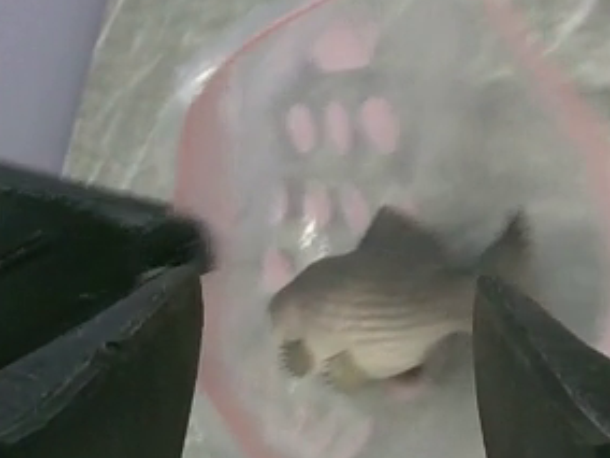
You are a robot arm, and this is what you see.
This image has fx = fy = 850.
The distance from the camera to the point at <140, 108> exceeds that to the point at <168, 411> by 504 millimeters.
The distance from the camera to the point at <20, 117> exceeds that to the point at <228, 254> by 182 millimeters.
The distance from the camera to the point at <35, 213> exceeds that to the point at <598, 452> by 124 millimeters.
